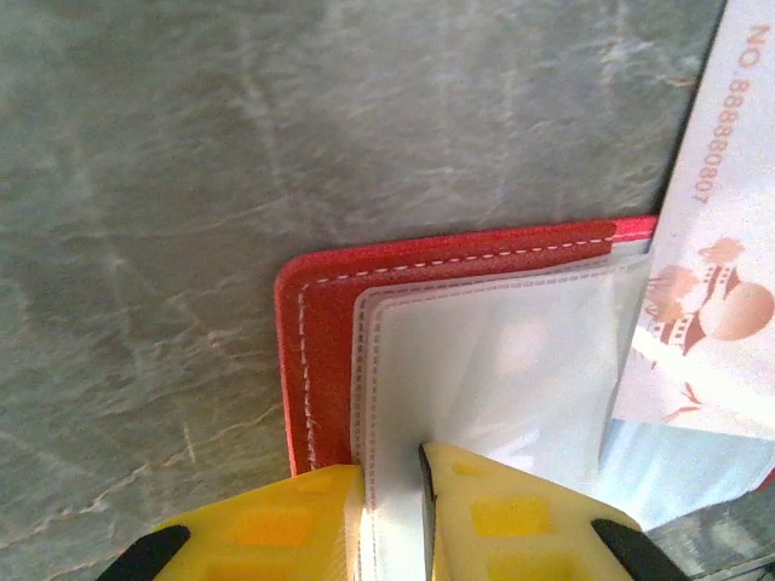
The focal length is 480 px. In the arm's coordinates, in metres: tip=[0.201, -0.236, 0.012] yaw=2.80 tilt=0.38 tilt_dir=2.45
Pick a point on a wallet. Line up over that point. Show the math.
Wallet: pixel (317, 315)
Where the gripper would land: (387, 467)
Gap right in the picture ≈ -0.010 m
Gap up in the picture ≈ 0.038 m
Picture right, in the arm's axes = (cos(yaw), sin(yaw)) = (cos(2.80), sin(2.80)) = (-0.942, 0.335)
Picture up, in the arm's axes = (-sin(yaw), cos(yaw)) = (-0.335, -0.942)
Move = gap right * picture right + gap up * picture up = -0.010 * (-0.942, 0.335) + 0.038 * (-0.335, -0.942) = (-0.003, -0.039) m
New position = tip + move = (0.201, -0.236) + (-0.003, -0.039) = (0.198, -0.275) m
Length of the move = sqrt((-0.003)^2 + (-0.039)^2) = 0.039 m
Lined up before moving (within 0.02 m)? 0.039 >= 0.02, so no
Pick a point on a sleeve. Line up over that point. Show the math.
Sleeve: pixel (484, 363)
Where the gripper would land: (387, 467)
Gap right in the picture ≈ 0.018 m
Gap up in the picture ≈ 0.022 m
Picture right, in the arm's axes = (cos(yaw), sin(yaw)) = (cos(2.80), sin(2.80)) = (-0.942, 0.335)
Picture up, in the arm's axes = (-sin(yaw), cos(yaw)) = (-0.335, -0.942)
Move = gap right * picture right + gap up * picture up = 0.018 * (-0.942, 0.335) + 0.022 * (-0.335, -0.942) = (-0.024, -0.015) m
New position = tip + move = (0.201, -0.236) + (-0.024, -0.015) = (0.177, -0.251) m
Length of the move = sqrt((-0.024)^2 + (-0.015)^2) = 0.028 m
Lined up before moving (within 0.02 m)? 0.028 >= 0.02, so no
